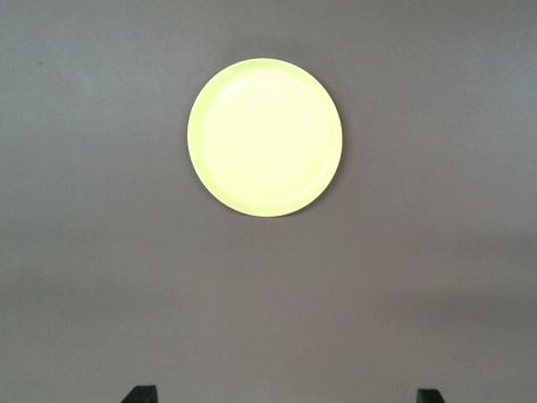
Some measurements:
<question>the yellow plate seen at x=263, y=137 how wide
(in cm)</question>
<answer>18.7 centimeters</answer>
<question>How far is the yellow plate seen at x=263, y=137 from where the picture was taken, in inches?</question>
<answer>21.2 inches</answer>
